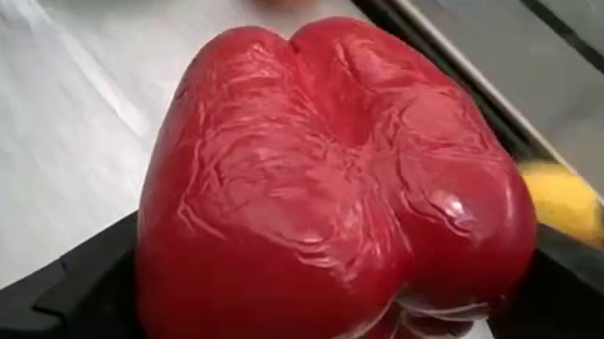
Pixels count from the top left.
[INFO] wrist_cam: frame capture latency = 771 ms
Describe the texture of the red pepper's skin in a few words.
Shiny and wrinkled
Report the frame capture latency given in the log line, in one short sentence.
The frame capture latency is 771 ms.
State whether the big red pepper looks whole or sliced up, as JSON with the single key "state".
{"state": "whole"}
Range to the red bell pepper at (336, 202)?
approx. 68 millimeters
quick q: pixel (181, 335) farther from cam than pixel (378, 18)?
nope
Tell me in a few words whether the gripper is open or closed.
Open, fingers apart around the pepper
